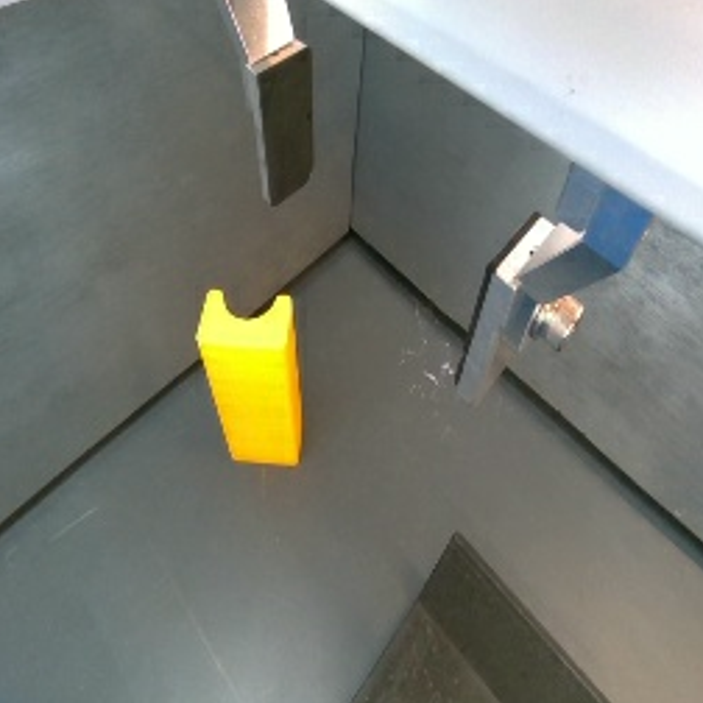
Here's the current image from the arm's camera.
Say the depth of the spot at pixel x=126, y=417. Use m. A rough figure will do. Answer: Approx. 0.31 metres.
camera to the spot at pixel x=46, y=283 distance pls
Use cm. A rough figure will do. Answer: Approx. 28 centimetres.
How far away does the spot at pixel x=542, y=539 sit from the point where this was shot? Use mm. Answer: Approx. 286 millimetres.
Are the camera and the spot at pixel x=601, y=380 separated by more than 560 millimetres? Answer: No.
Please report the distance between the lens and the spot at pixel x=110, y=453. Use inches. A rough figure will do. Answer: Approx. 12 inches.
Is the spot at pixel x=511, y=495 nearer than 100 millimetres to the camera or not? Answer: No.
